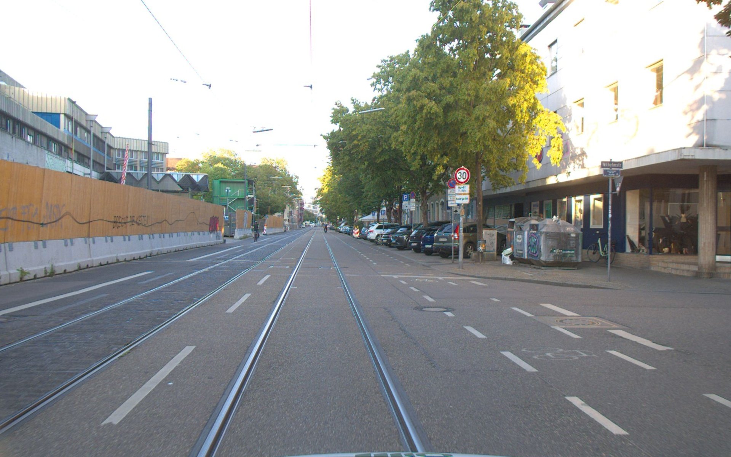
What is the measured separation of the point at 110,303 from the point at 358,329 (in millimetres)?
5462

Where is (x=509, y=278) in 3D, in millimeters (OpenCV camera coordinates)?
(4226, 1549, 18748)

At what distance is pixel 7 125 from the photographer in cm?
5607

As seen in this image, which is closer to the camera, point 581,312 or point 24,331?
point 24,331

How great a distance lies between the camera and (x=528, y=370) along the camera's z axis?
21.7 feet

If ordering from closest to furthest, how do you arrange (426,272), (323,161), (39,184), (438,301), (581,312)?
(581,312) → (438,301) → (39,184) → (426,272) → (323,161)

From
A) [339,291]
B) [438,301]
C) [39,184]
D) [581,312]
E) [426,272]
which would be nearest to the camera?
[581,312]

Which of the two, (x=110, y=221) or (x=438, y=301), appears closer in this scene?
(x=438, y=301)

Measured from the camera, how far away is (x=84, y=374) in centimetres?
624

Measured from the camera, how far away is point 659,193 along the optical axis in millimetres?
25338

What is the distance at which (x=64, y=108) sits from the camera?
7616 centimetres

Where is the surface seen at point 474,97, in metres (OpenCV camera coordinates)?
(4.06, -4.75, 24.12)

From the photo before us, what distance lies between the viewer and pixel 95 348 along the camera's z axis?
752 cm

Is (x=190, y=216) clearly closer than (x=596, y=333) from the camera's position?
No

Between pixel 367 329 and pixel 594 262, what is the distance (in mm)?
16668

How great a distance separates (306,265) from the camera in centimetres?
2326

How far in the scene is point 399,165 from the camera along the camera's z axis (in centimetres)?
3761

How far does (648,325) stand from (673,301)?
11.8ft

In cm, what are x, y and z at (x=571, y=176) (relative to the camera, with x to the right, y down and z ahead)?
(771, -177, 2370)

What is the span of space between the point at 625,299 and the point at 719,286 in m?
5.08

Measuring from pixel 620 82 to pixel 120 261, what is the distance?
20.5m

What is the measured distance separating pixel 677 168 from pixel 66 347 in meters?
18.2

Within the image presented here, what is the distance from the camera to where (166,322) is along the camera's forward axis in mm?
9645
